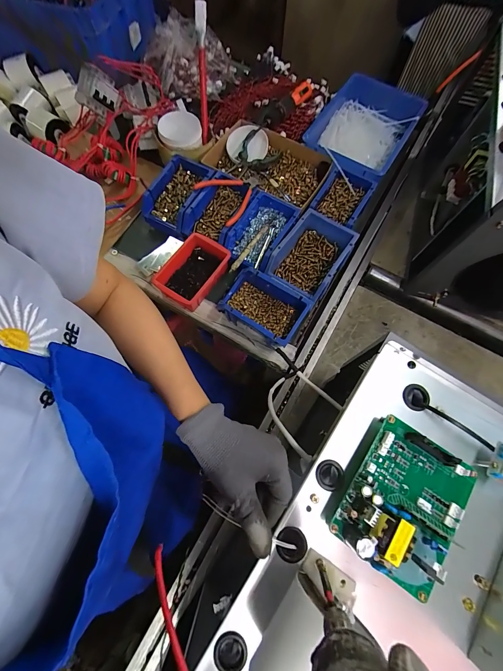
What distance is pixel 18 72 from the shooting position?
0.81 metres

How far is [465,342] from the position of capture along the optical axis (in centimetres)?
61.1

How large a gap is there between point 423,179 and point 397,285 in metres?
0.30

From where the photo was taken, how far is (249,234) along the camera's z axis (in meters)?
0.63

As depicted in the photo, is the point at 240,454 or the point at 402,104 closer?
the point at 240,454

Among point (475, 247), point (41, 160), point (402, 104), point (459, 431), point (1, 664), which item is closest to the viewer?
point (1, 664)

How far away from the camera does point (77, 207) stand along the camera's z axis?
10.36 inches

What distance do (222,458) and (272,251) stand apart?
40.5 centimetres

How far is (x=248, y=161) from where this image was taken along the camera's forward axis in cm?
68.8

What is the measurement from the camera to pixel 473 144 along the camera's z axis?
0.53m

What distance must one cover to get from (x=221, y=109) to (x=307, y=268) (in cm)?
51.9

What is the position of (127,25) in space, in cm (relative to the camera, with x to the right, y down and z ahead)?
(-37.6, -93.7, 86.6)

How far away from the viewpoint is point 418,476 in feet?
0.94

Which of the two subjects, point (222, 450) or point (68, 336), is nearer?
point (68, 336)

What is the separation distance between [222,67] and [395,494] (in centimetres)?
100.1

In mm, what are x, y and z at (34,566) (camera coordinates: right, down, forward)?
(-130, 138, 172)

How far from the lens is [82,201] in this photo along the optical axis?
26.8cm

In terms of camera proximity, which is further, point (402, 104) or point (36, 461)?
point (402, 104)

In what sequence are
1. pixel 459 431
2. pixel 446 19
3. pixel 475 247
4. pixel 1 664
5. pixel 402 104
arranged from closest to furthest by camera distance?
pixel 1 664 < pixel 459 431 < pixel 475 247 < pixel 402 104 < pixel 446 19

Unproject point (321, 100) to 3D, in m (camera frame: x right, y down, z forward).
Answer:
(0.188, -0.630, 0.769)

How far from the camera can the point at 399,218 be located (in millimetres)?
740

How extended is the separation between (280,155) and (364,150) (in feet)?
0.78

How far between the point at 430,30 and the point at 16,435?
4.331ft
